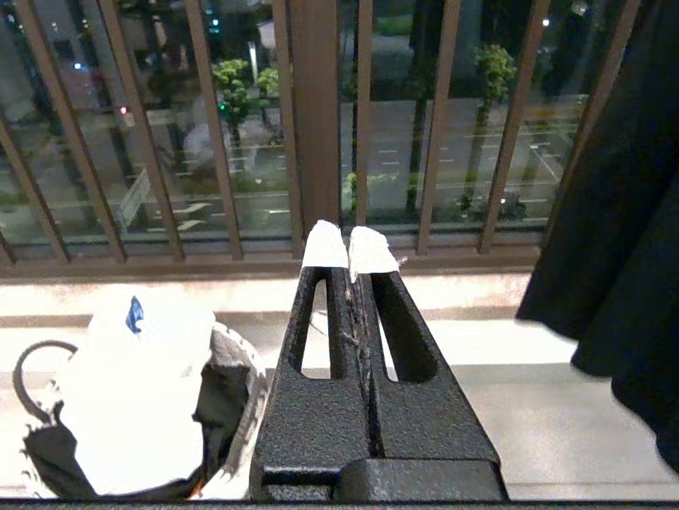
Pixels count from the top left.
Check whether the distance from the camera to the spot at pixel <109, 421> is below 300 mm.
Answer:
no
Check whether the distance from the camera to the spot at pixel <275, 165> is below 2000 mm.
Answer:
yes
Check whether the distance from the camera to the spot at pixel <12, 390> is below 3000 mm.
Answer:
yes
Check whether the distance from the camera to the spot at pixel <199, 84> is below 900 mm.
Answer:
yes
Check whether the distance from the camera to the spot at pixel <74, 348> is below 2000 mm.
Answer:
yes
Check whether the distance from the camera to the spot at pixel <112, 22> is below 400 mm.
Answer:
no
